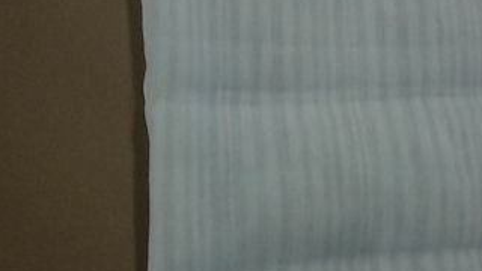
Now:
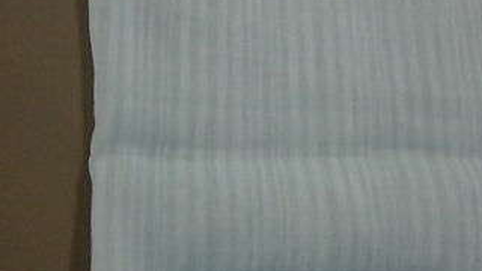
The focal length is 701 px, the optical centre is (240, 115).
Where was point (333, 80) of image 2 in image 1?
[414, 11]
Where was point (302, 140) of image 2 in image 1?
[380, 81]
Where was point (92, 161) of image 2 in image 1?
[148, 110]
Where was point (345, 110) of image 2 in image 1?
[429, 45]
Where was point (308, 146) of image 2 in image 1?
[387, 87]
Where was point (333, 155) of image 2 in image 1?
[417, 97]
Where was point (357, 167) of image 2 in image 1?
[445, 110]
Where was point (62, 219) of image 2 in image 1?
[115, 176]
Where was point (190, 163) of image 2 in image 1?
[256, 109]
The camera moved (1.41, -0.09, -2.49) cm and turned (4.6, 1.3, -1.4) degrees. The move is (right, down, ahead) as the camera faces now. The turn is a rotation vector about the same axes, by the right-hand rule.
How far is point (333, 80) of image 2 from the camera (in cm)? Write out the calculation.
In image 1: (414, 11)
Lens distortion: small
With the camera's turn undone = (414, 11) rotated by (-4.6, -1.3, 1.4) degrees = (398, 72)
Disparity in x = 398 - 333 = 65 px
Pixels from centre = 398 - 240 = 158 px
Depth = (focal length · move right - pixels from centre · move ahead) / disparity = (701 · 1.41 - 158 · (-2.49)) / 65 = (988.41 - (-393.42)) / 65 = 1381.83 / 65 = 21.3 cm
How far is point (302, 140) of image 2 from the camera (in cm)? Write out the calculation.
In image 1: (380, 81)
Lens distortion: small
With the camera's turn undone = (380, 81) rotated by (-4.6, -1.3, 1.4) degrees = (364, 141)
Disparity in x = 364 - 302 = 62 px
Pixels from centre = 364 - 240 = 124 px
Depth = (focal length · move right - pixels from centre · move ahead) / disparity = (701 · 1.41 - 124 · (-2.49)) / 62 = (988.41 - (-308.76)) / 62 = 1297.17 / 62 = 20.9 cm
